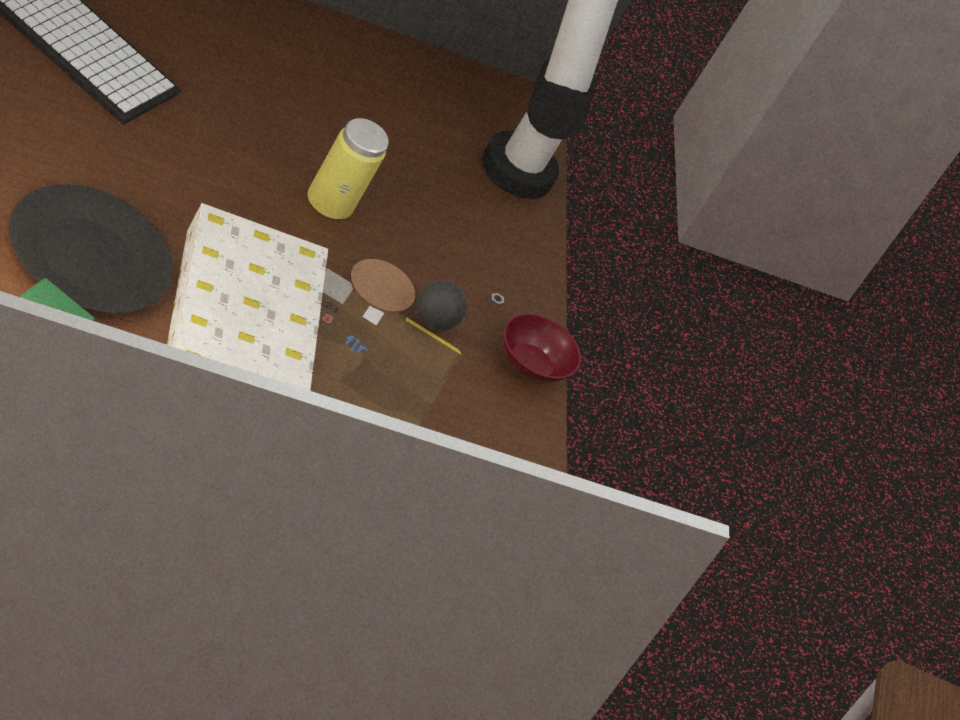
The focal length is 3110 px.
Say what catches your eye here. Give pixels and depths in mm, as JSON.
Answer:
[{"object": "ball", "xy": [441, 305], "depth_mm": 4378}, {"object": "box", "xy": [249, 297], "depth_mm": 4223}]

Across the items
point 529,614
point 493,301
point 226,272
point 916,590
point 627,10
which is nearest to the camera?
point 529,614

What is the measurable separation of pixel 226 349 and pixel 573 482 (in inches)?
25.69

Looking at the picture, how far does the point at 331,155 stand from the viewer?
4.436m

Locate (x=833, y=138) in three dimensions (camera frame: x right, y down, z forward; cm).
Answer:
(65.9, -41.3, 579.9)

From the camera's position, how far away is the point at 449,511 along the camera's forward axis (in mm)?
3717

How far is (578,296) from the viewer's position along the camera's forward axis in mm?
5762

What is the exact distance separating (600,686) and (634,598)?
0.575 feet

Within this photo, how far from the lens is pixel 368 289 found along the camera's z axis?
442.0 centimetres

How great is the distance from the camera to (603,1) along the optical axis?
14.692 feet

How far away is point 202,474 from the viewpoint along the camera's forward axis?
12.070ft

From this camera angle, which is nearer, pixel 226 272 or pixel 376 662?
pixel 376 662

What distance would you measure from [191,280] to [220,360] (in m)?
0.141

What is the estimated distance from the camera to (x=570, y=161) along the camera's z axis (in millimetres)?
6021

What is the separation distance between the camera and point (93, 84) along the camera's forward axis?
4447 millimetres

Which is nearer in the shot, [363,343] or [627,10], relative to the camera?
[363,343]

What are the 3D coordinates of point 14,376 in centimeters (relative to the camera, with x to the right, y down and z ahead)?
(-53.4, 1.9, 356.8)

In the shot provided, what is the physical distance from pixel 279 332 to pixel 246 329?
0.160 feet
